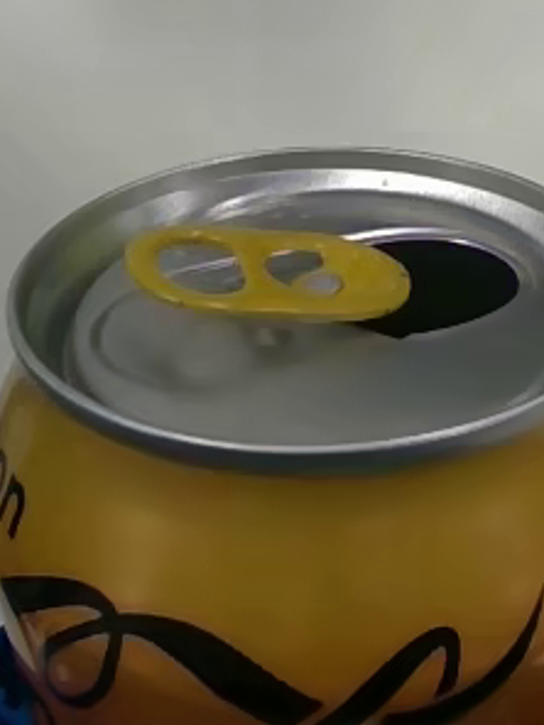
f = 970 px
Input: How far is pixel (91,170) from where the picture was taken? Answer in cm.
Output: 39.3 centimeters
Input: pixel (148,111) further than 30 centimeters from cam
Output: yes
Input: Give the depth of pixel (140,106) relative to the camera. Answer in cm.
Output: 40.3 centimeters
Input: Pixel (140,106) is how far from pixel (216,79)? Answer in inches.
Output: 1.3 inches
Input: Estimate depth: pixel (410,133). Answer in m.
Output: 0.359 meters
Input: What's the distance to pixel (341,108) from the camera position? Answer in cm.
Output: 37.4 centimeters
